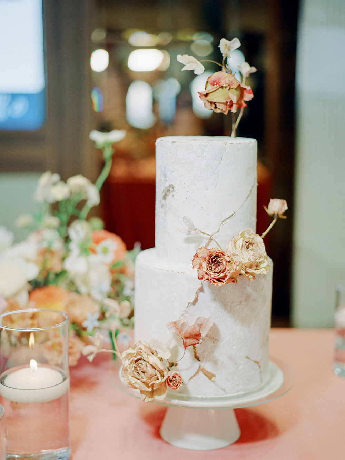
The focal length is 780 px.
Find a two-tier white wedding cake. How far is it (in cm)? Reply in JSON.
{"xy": [173, 281], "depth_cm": 100.9}
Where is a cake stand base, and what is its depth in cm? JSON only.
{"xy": [200, 428], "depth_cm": 103.8}
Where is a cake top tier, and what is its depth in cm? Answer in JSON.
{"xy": [203, 192], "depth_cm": 100.6}
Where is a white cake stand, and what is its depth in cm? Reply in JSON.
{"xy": [214, 411], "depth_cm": 104.0}
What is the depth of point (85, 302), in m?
1.197
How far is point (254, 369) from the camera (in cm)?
103.9
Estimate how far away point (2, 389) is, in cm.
95.3
